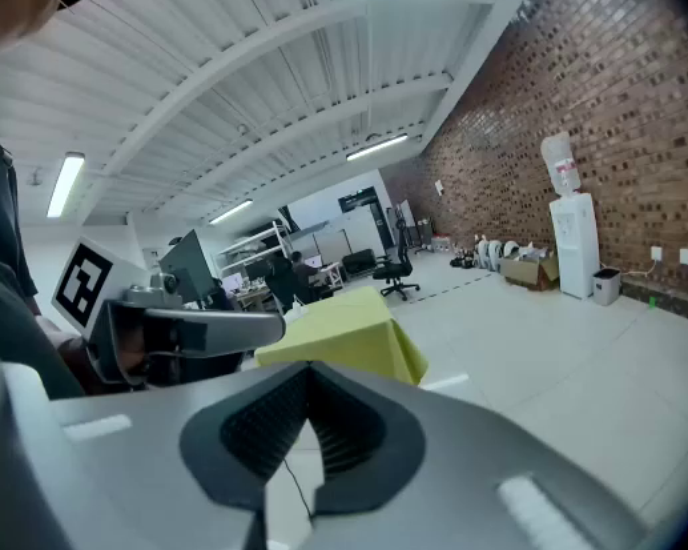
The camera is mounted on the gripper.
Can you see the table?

yes

